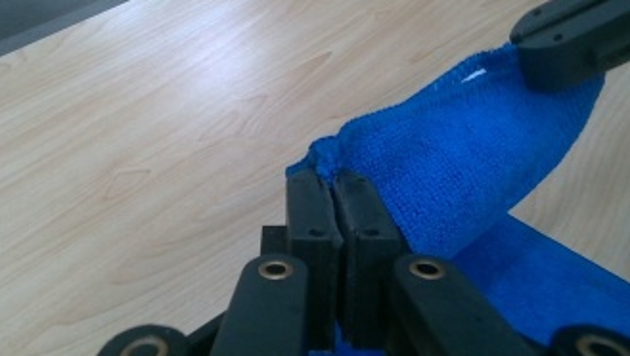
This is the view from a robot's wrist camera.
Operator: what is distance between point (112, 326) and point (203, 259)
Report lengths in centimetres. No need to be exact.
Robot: I get 5 cm.
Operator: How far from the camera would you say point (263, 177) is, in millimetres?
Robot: It's roughly 253 mm from the lens.
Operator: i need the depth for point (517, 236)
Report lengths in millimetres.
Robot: Somewhere near 228 mm.
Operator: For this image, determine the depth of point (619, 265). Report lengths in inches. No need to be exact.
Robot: It's 9 in away.
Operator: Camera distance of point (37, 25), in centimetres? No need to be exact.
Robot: Estimated at 132 cm.
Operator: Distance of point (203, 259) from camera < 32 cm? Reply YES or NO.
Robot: YES.
